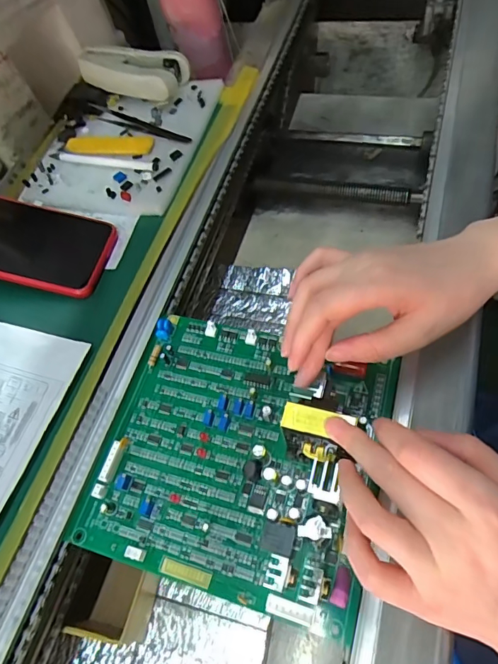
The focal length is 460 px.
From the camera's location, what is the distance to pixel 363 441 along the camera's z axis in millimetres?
240

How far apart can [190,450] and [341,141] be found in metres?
0.416

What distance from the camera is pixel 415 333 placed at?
0.858 feet

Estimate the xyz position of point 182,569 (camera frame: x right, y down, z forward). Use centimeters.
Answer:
(-4.1, 14.6, 28.2)

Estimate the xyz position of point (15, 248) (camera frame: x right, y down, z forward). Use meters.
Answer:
(-0.306, -0.110, 0.600)

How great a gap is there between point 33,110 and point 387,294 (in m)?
0.450

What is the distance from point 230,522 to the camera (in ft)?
0.953

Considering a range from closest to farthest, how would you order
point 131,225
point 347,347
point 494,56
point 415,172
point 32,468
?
1. point 347,347
2. point 32,468
3. point 131,225
4. point 415,172
5. point 494,56

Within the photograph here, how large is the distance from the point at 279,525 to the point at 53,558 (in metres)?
0.153

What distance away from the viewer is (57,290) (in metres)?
0.381

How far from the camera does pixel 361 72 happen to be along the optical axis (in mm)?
688

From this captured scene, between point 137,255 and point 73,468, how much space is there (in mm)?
186

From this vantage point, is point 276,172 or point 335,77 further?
point 335,77

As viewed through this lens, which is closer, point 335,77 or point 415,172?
point 415,172

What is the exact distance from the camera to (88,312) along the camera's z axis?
378mm

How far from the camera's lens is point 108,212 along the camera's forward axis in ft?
1.392

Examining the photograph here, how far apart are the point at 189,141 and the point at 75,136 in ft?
0.426

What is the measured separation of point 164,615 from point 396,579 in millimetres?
226

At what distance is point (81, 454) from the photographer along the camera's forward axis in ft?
1.068

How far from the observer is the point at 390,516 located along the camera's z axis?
0.210m

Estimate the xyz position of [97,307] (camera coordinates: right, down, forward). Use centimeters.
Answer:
(-12.6, -2.0, 38.0)

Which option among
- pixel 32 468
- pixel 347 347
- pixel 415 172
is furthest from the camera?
pixel 415 172

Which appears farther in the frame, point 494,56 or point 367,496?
point 494,56
